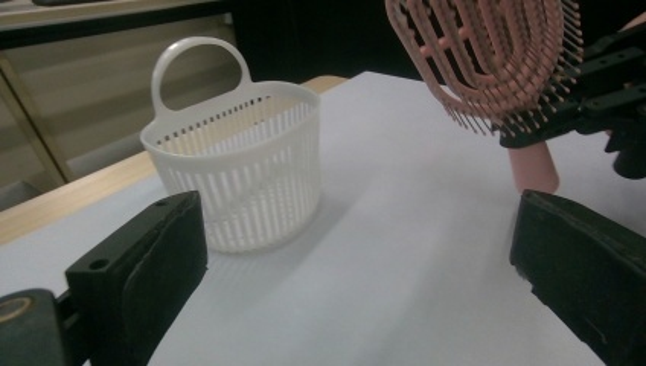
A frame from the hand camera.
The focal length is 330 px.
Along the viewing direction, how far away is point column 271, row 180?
22.5 cm.

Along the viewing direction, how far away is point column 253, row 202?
22.5 cm.

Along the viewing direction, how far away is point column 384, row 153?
37.6 cm.

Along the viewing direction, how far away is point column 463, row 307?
21.4 cm.

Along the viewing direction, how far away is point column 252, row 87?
29.1 cm.

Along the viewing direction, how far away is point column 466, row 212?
29.0 cm.

